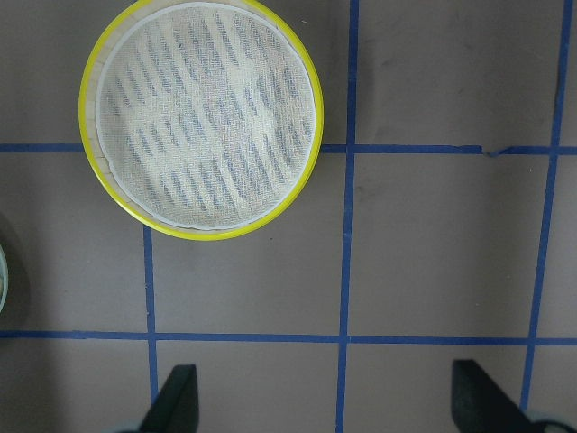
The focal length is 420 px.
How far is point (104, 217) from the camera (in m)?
0.509
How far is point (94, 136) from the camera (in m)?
0.394
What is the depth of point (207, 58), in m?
0.394
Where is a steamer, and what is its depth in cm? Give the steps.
Pixel: (203, 118)
Edges: (78, 120), (323, 120)
Span in pixels = 323 − 78 = 245 px
Real span ≈ 22.6 cm
Distance from the camera = focal length × real span / span in pixels = 420 × 22.6 / 245 = 38.7 cm
